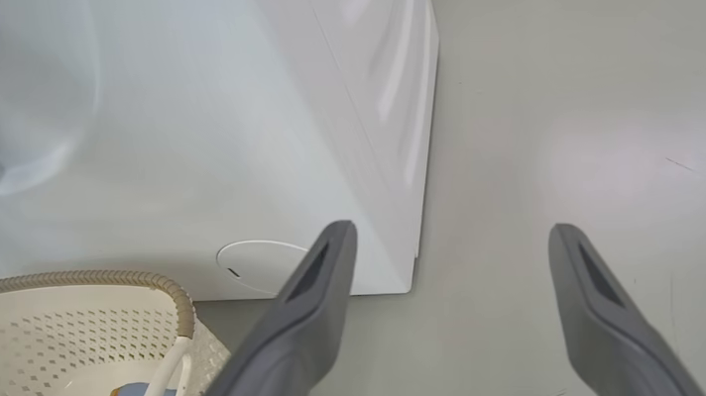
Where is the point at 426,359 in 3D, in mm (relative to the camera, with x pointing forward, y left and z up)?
(436, -65, -140)

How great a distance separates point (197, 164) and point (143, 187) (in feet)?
0.189

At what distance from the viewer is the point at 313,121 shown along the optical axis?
0.290 m

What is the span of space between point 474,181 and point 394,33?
7.39 inches

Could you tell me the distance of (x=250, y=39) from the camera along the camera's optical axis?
24.9 centimetres

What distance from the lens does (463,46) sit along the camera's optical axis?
27.19 inches

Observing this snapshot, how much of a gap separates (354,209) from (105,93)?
16.6 centimetres

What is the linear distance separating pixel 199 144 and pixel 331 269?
252 mm

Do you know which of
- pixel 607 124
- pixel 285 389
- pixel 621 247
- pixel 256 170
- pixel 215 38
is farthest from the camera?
pixel 607 124

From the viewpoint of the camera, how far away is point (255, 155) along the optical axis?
12.72 inches

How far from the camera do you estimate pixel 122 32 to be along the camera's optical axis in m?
0.260

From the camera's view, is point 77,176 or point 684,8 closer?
point 77,176

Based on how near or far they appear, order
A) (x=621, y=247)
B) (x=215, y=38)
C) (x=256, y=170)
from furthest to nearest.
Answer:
(x=621, y=247), (x=256, y=170), (x=215, y=38)

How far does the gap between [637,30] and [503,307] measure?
43.7 centimetres

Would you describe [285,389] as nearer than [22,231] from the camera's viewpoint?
Yes

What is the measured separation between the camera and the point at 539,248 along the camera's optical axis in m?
0.459

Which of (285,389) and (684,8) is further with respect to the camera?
(684,8)

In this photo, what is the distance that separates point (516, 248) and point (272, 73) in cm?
30.8

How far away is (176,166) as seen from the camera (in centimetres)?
34.8

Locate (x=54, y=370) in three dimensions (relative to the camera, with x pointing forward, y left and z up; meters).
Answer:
(0.543, 0.287, -0.167)

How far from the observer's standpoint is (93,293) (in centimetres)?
45.9

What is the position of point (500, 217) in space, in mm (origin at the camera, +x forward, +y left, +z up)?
(496, -152, -21)

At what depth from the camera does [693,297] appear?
38.3cm
